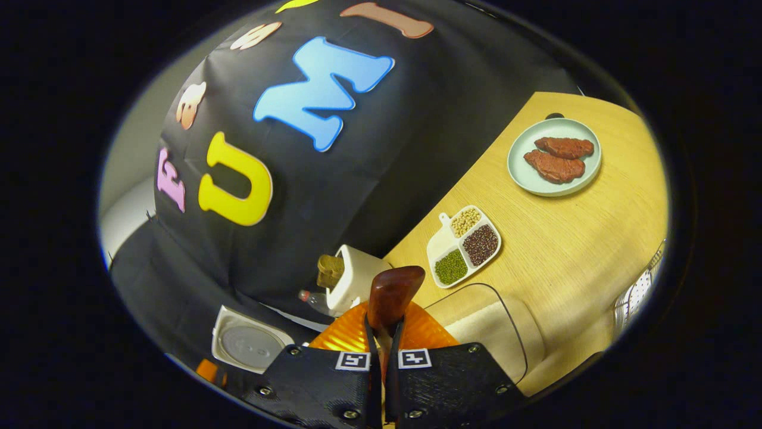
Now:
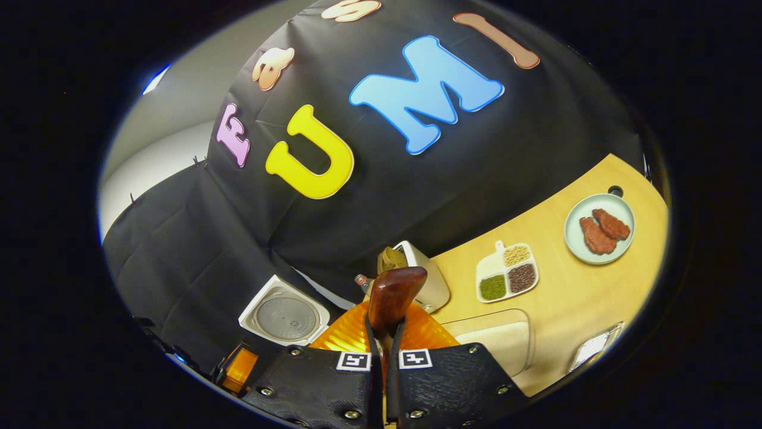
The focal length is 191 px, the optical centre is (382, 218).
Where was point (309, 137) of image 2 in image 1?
[227, 164]
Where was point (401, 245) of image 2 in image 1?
[340, 251]
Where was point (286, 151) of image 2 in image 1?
[211, 183]
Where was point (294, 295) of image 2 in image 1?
[248, 323]
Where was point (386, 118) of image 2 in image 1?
[289, 124]
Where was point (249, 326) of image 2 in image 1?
[222, 357]
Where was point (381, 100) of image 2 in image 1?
[280, 108]
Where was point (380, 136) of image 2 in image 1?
[287, 143]
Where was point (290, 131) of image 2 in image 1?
[210, 162]
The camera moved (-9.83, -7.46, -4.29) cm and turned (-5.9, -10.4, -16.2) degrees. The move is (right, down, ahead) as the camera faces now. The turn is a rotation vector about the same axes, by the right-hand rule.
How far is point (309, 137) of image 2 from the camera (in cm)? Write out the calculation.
In image 1: (227, 164)
Lens distortion: too large to triangulate
Estimated depth ≈ 55.0 cm
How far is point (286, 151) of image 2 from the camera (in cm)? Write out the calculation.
In image 1: (211, 183)
Lens distortion: too large to triangulate
Estimated depth ≈ 60.1 cm
